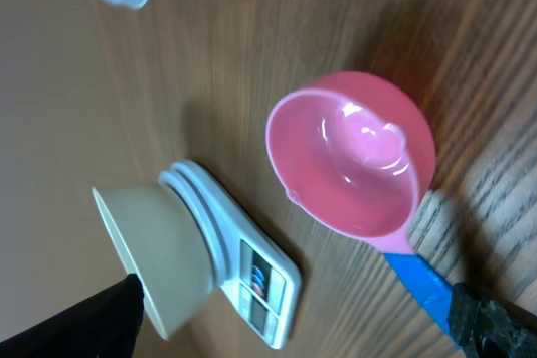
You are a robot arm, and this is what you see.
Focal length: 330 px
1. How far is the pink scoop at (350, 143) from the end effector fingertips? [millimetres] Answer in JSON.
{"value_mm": 84}
